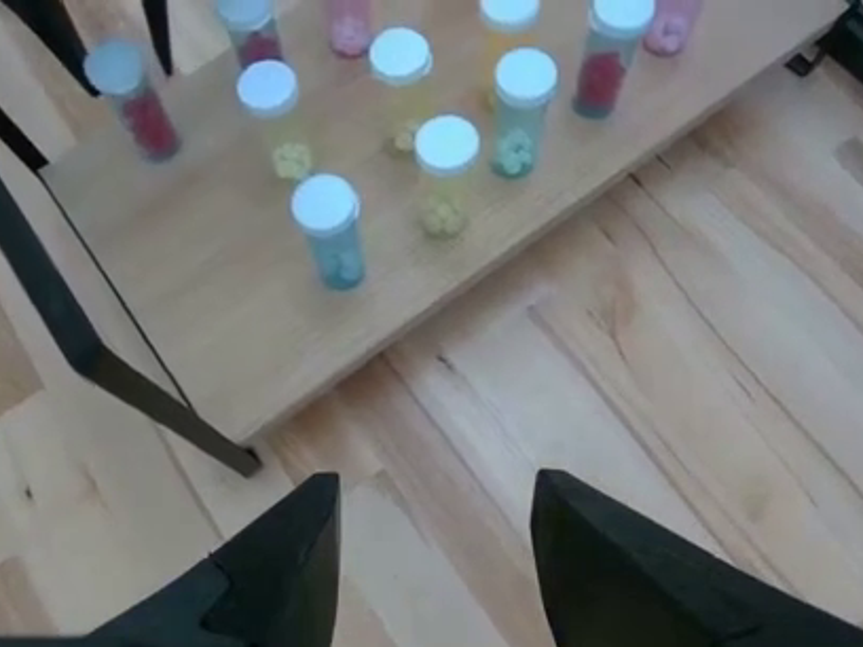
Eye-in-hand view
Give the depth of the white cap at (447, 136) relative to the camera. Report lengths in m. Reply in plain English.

It's about 0.289 m away.

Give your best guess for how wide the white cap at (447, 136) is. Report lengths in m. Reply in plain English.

Probably around 0.027 m.

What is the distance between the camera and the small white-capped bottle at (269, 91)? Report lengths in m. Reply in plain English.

I'd estimate 0.301 m.

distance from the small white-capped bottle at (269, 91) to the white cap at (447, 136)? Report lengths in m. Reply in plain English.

Around 0.082 m.

